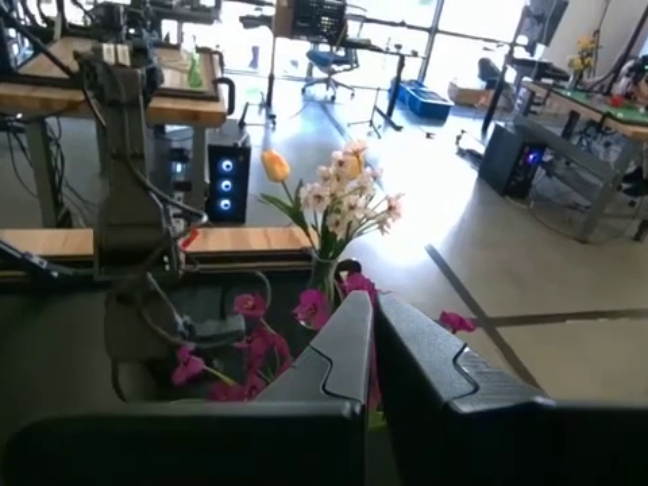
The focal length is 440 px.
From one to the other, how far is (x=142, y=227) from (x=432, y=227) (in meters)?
2.717

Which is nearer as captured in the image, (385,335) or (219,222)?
(385,335)

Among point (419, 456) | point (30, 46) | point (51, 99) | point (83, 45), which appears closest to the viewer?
point (419, 456)

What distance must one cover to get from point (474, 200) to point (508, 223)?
0.359m

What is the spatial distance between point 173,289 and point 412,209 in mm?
2571

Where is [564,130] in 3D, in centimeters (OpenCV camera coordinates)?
(194.3, -90.8, 344.6)

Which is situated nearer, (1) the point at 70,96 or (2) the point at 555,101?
(1) the point at 70,96

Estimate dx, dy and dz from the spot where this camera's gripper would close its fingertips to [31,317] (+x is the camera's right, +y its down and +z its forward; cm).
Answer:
(-47.6, 10.1, 59.6)

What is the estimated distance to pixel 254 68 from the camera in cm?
473.1

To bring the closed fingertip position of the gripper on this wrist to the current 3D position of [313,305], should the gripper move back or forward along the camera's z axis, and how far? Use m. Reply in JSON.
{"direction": "forward", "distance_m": 0.266}

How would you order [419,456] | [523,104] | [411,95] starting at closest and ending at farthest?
[419,456] → [523,104] → [411,95]

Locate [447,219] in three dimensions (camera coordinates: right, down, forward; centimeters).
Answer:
(89.6, -17.1, 314.8)

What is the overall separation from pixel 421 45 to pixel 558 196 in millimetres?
2456

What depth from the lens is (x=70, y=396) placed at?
598 mm

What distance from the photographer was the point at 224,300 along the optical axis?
0.806 m

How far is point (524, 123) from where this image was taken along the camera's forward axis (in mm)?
3549

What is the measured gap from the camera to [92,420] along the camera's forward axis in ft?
0.114

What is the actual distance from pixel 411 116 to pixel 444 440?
17.730 feet

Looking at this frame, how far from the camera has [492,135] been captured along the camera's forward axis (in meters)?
3.746

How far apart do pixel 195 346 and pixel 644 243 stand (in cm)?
385.2

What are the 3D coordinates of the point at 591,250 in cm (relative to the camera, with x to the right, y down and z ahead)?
(192.2, 5.3, 306.7)

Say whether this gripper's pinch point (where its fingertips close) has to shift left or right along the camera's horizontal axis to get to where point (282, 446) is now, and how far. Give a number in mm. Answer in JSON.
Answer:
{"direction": "left", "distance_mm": 17}

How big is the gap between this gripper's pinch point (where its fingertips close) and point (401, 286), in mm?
2309

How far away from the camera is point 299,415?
1.40 inches

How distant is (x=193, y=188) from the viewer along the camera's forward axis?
1.913 m

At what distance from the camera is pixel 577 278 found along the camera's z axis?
106.98 inches

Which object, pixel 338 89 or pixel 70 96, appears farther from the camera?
pixel 338 89
